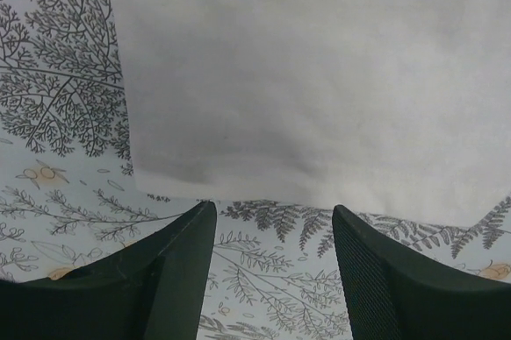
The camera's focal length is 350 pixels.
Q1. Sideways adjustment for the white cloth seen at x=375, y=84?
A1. My estimate is 4.3 cm right.

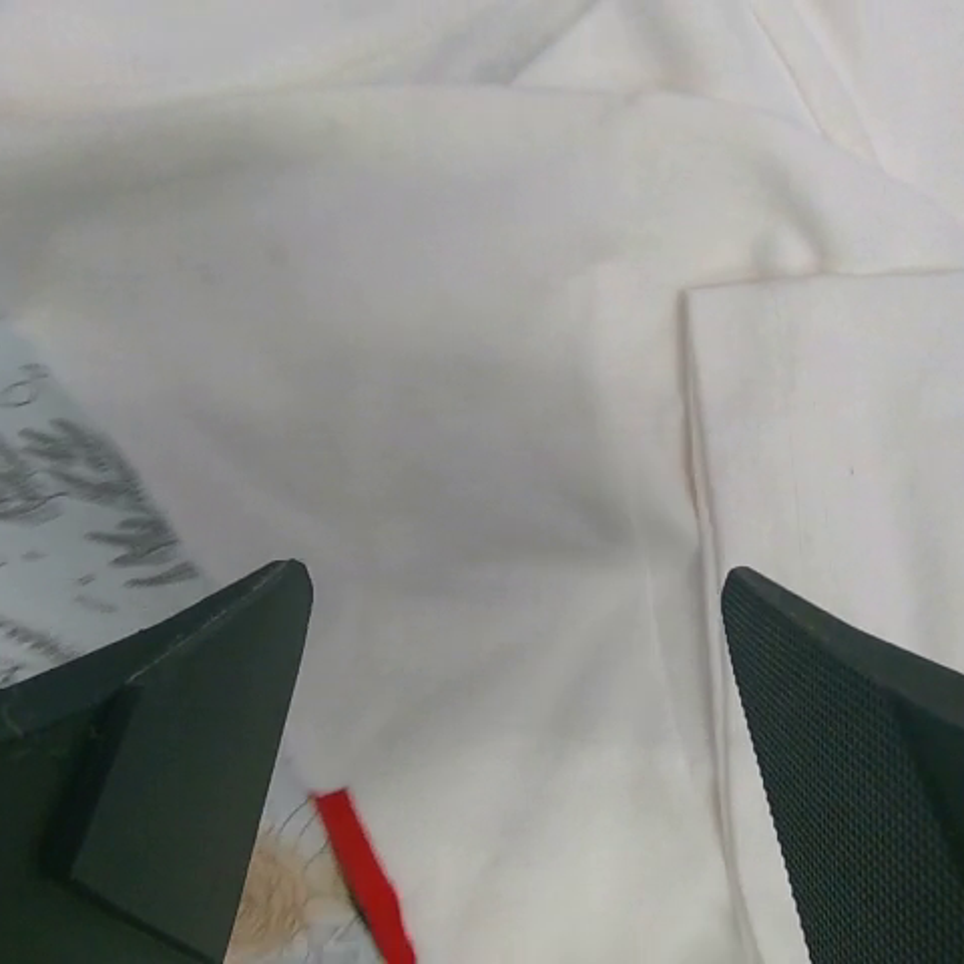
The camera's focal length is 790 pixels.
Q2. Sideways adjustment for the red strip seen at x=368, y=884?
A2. My estimate is 3.8 cm left.

